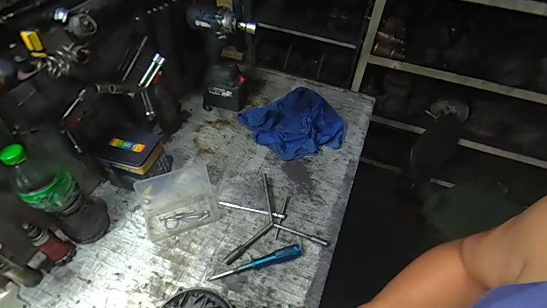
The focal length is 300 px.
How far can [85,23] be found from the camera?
0.495 metres

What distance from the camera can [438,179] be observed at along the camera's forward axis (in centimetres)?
199.8

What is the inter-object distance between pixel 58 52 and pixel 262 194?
49.1cm

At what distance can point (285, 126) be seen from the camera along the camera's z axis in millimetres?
857

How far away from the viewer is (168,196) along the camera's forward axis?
0.735 metres

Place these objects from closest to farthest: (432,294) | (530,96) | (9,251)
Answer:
(432,294) → (9,251) → (530,96)

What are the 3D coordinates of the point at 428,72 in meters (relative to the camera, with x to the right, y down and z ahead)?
(0.763, -0.400, 1.493)

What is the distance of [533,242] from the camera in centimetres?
27.1

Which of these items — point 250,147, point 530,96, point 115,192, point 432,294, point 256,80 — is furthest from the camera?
point 530,96

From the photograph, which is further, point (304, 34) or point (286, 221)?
point (304, 34)

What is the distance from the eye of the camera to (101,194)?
73.3cm

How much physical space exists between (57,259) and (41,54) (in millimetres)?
394

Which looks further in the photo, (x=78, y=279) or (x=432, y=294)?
(x=78, y=279)

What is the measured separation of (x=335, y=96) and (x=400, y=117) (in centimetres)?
81.0

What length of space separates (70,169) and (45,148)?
8.1 centimetres

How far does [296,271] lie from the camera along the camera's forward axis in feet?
2.096

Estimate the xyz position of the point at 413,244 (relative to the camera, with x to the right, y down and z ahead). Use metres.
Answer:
(0.722, 0.467, 1.556)

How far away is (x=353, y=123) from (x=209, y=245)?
0.574 m

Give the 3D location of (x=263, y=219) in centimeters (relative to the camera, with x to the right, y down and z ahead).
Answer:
(-2.4, 15.4, 70.7)

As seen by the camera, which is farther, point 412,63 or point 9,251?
point 412,63

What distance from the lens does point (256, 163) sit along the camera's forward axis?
32.29 inches

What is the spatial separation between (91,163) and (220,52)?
0.409 m

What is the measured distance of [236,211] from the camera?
0.718 meters
